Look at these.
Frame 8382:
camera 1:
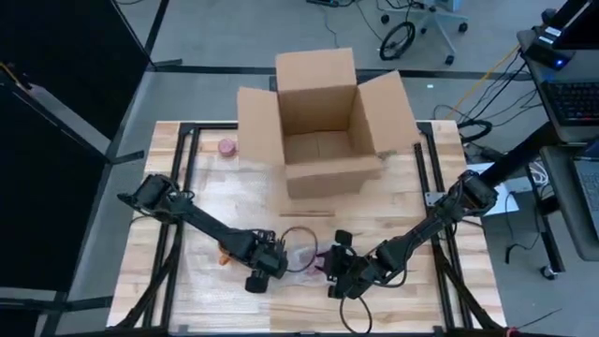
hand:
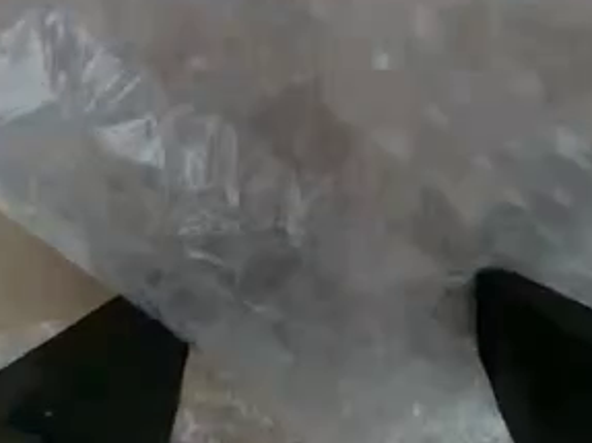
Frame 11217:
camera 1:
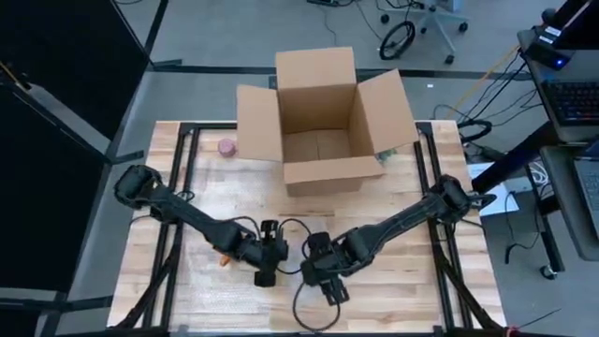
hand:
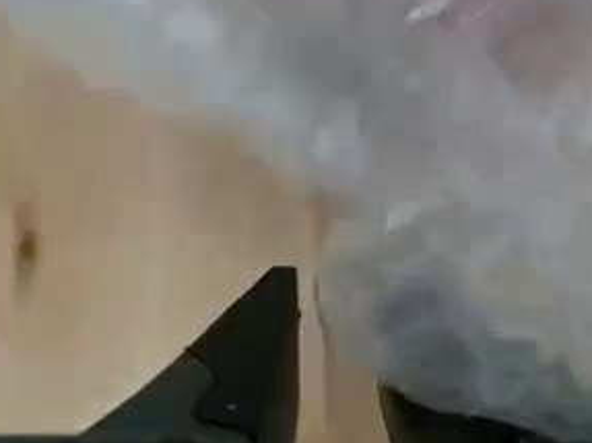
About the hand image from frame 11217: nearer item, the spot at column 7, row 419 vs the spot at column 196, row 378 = spot at column 196, row 378
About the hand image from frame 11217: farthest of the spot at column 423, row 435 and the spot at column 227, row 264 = spot at column 227, row 264
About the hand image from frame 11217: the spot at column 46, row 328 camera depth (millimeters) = 184
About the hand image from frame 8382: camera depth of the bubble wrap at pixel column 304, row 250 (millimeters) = 94
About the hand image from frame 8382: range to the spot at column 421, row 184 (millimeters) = 93
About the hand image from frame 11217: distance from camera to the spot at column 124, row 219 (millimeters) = 188
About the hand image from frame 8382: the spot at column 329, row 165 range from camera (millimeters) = 91
